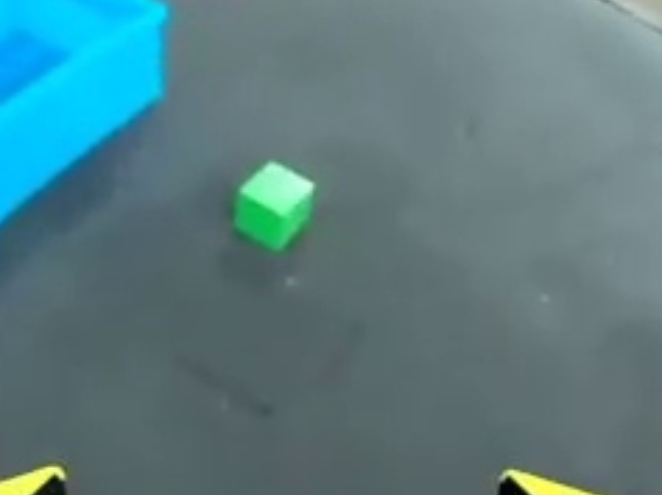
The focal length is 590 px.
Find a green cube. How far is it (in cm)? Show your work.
Position in the image: (272, 208)
Edges: (252, 240), (294, 170)
Apparent size = √((294 - 252)² + (240 - 170)²) = 82 px
Physical size ≈ 4.4 cm
Distance from the camera = focal length × physical size / apparent size = 590 × 4.4 / 82 = 31.7 cm
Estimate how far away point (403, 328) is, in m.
0.301
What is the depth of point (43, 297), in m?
0.284
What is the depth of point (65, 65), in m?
0.287
